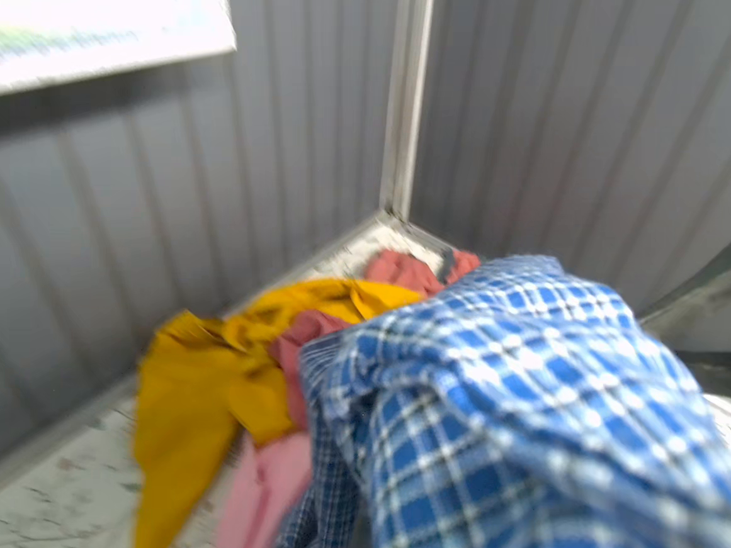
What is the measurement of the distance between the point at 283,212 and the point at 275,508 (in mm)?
381

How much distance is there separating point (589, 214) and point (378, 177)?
35.8cm

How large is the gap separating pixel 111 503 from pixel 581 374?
18.80 inches

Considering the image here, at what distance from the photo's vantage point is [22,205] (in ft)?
1.230

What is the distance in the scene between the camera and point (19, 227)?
381 mm

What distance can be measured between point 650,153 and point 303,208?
477 mm

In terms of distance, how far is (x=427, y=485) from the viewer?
68 millimetres

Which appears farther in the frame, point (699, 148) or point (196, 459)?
point (699, 148)

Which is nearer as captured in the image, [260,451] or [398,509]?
[398,509]

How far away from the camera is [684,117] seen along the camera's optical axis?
46.9 cm

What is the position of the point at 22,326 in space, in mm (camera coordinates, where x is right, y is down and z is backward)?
(-319, 45, -421)

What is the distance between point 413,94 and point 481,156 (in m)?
0.147

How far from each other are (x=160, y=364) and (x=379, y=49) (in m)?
0.496

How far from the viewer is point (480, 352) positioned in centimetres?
6.8

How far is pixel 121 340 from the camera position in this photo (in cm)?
51.1

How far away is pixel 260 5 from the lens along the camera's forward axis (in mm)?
452

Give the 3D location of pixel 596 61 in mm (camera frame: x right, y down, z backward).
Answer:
(289, -248, -503)

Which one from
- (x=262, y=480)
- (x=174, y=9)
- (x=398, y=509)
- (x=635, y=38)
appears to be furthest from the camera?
(x=635, y=38)

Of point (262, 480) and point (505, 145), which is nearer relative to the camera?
point (262, 480)

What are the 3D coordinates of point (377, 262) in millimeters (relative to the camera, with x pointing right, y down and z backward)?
(20, -16, -622)

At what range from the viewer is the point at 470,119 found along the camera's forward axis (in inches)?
25.74

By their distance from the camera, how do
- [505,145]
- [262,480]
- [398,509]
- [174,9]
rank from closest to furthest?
[398,509] < [174,9] < [262,480] < [505,145]

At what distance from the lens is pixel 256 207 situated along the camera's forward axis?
577 millimetres
